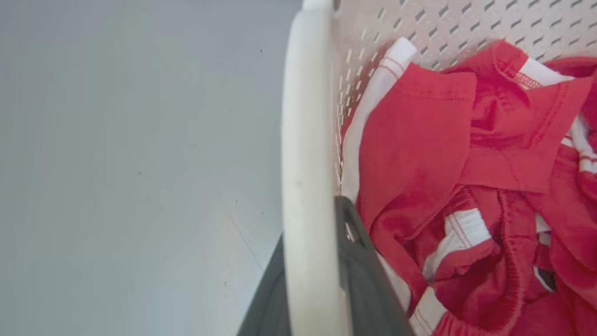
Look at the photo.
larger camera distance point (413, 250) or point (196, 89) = Point (196, 89).
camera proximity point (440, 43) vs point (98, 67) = Point (440, 43).
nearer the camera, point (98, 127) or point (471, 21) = Point (471, 21).
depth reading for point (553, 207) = 0.16 m.
